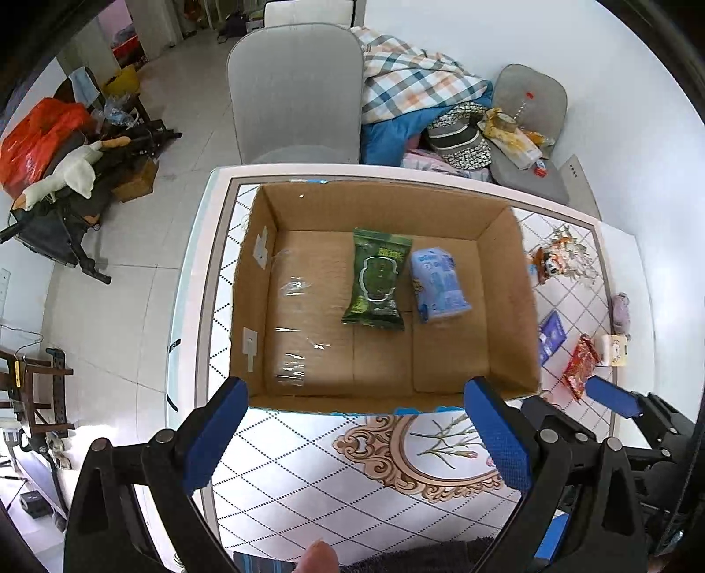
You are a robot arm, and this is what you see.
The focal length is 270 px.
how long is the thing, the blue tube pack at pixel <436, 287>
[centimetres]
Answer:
I make the blue tube pack at pixel <436, 287> about 9.3 centimetres.
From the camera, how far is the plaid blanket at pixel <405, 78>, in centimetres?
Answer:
Roughly 63.4 centimetres.
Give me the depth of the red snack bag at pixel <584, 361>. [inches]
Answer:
Looks like 13.6 inches.
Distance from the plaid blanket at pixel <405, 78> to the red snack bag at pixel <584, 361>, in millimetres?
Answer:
The distance is about 898 millimetres.
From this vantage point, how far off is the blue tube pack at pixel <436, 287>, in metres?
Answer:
It's roughly 0.333 metres from the lens.
